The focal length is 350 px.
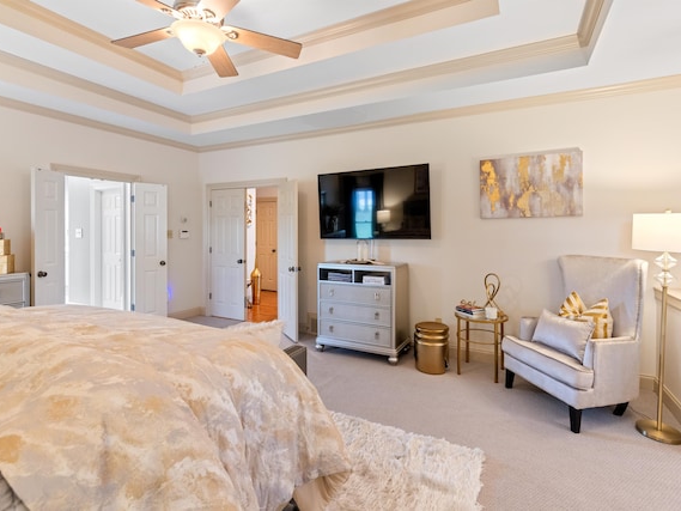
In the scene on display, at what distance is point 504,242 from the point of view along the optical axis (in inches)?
141

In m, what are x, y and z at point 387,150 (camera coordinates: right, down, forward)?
(0.56, -1.26, 4.19)

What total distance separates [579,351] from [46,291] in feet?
16.7

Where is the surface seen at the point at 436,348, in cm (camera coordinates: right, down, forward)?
(94, 91, 340)

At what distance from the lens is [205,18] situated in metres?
2.21

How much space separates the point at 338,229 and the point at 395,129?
1351mm

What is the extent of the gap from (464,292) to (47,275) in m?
4.49

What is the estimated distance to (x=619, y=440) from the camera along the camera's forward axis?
2257mm

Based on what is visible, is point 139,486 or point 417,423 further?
point 417,423

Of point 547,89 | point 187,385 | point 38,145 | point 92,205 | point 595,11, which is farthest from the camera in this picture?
point 92,205

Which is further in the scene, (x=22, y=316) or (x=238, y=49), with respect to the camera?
(x=238, y=49)

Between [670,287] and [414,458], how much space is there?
8.83 ft

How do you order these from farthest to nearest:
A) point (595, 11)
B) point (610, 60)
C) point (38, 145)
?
point (38, 145)
point (610, 60)
point (595, 11)

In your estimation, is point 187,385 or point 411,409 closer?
point 187,385

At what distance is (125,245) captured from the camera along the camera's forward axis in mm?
4998

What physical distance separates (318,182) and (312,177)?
31 centimetres

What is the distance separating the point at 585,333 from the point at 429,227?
1.76 m

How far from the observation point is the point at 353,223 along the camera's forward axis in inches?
166

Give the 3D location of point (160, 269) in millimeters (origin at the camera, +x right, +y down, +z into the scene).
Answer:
(-2527, 201, 5113)

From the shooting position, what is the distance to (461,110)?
12.1ft

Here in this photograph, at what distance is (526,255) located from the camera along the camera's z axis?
137 inches

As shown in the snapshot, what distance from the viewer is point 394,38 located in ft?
8.77

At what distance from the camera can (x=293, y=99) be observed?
3897 mm
